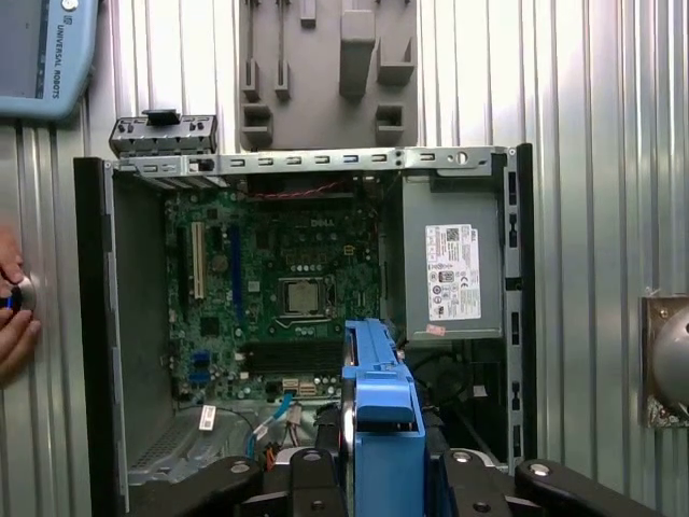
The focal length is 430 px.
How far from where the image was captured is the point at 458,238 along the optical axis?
346mm

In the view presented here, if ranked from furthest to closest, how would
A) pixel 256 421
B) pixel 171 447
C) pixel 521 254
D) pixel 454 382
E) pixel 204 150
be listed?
1. pixel 454 382
2. pixel 256 421
3. pixel 171 447
4. pixel 204 150
5. pixel 521 254

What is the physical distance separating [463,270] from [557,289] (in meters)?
0.227

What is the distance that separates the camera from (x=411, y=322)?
348 mm

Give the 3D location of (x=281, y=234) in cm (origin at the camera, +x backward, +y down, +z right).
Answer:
(-48.3, -3.3, -7.1)

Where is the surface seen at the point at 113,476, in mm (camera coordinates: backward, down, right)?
(-334, 169, -183)

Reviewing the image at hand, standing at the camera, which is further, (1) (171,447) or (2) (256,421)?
(2) (256,421)

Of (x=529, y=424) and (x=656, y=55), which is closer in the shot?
(x=529, y=424)

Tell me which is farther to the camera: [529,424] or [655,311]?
[655,311]

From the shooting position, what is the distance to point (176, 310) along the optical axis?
0.485 metres

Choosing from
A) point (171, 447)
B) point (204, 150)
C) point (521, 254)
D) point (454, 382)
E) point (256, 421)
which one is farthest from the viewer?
point (454, 382)

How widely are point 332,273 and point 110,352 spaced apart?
0.235m

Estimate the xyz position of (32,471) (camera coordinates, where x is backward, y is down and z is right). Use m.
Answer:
(-0.506, 0.249, -0.374)

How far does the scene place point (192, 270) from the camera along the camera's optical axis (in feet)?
1.580

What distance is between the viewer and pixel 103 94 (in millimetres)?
498

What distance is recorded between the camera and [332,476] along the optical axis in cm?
10.3

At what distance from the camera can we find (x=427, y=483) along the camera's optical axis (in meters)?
0.122

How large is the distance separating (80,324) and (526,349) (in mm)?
490

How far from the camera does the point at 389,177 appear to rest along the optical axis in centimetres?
36.7

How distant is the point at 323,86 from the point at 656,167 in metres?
0.409

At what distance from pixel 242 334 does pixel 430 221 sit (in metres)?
0.259

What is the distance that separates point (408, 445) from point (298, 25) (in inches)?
19.53

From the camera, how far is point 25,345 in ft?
1.596
